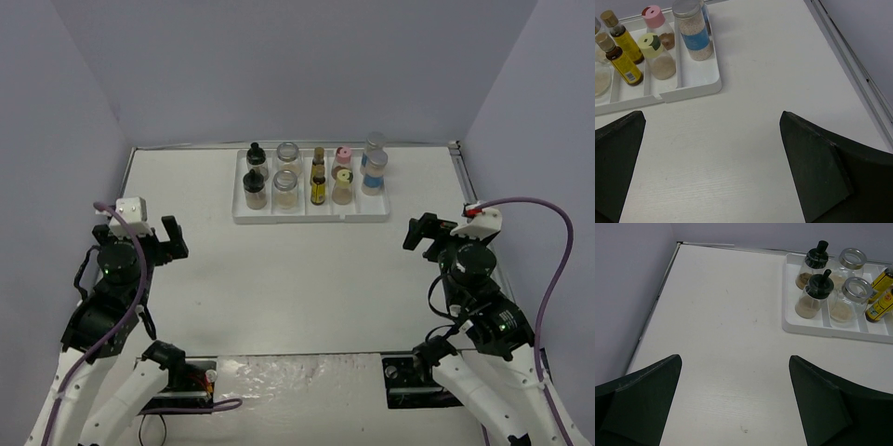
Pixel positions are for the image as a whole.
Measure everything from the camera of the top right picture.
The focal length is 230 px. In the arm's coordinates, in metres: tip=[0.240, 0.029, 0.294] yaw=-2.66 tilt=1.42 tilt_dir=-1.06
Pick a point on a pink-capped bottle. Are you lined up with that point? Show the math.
Pink-capped bottle: pixel (652, 17)
Spot straight below the gripper: (741, 185)
Offset right in the picture ≈ -0.171 m
Offset up in the picture ≈ 0.342 m
Picture right, in the arm's axes = (cos(yaw), sin(yaw)) = (cos(-2.66), sin(-2.66)) = (-0.886, -0.463)
Picture up, in the arm's axes = (-sin(yaw), cos(yaw)) = (0.463, -0.886)
Move = offset right * picture right + offset up * picture up = -0.171 * (-0.886, -0.463) + 0.342 * (0.463, -0.886) = (0.310, -0.224) m
Goal = tip + move = (0.240, 0.029) + (0.310, -0.224) = (0.550, -0.195) m
Length of the move = sqrt(0.310^2 + (-0.224)^2) = 0.382 m
Lined up (within 0.02 m)? 0.382 >= 0.02, so no
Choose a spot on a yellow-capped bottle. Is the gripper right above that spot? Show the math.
Yellow-capped bottle: pixel (651, 42)
Spot straight below the gripper: (741, 185)
Offset right in the picture ≈ -0.162 m
Offset up in the picture ≈ 0.262 m
Picture right, in the arm's axes = (cos(yaw), sin(yaw)) = (cos(-2.66), sin(-2.66)) = (-0.886, -0.463)
Picture up, in the arm's axes = (-sin(yaw), cos(yaw)) = (0.463, -0.886)
Move = offset right * picture right + offset up * picture up = -0.162 * (-0.886, -0.463) + 0.262 * (0.463, -0.886) = (0.265, -0.157) m
Goal = tip + move = (0.240, 0.029) + (0.265, -0.157) = (0.505, -0.128) m
Length of the move = sqrt(0.265^2 + (-0.157)^2) = 0.308 m
Lined up (within 0.02 m)? 0.308 >= 0.02, so no
